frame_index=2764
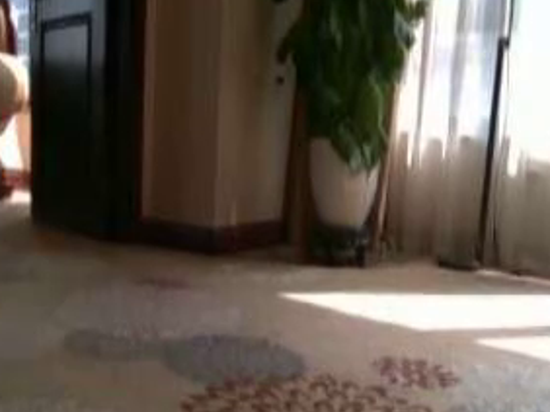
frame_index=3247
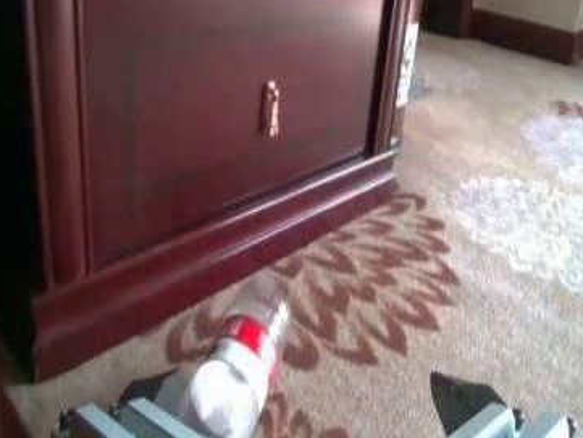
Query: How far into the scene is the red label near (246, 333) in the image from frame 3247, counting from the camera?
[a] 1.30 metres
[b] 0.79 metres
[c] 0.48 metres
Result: [c] 0.48 metres
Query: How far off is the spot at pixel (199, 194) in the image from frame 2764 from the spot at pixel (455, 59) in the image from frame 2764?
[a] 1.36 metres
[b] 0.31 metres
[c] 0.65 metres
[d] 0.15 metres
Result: [a] 1.36 metres
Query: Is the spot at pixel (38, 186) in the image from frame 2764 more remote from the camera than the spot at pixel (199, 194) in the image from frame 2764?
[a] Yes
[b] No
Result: [a] Yes
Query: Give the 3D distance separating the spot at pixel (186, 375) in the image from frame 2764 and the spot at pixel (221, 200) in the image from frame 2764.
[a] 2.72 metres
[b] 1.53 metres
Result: [b] 1.53 metres
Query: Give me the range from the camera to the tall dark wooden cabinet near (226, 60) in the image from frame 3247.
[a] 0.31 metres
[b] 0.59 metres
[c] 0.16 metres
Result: [b] 0.59 metres
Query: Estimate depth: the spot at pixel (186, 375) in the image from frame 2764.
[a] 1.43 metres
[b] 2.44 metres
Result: [a] 1.43 metres
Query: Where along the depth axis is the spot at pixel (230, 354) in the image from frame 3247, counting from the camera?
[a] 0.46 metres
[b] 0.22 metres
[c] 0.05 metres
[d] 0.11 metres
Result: [a] 0.46 metres
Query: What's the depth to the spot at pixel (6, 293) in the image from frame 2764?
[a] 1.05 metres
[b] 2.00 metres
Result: [b] 2.00 metres
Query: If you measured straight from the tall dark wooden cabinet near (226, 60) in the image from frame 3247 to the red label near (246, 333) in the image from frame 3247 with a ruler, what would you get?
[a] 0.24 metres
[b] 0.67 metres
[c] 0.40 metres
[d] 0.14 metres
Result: [a] 0.24 metres
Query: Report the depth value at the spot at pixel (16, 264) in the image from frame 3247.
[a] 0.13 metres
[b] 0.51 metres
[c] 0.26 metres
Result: [b] 0.51 metres
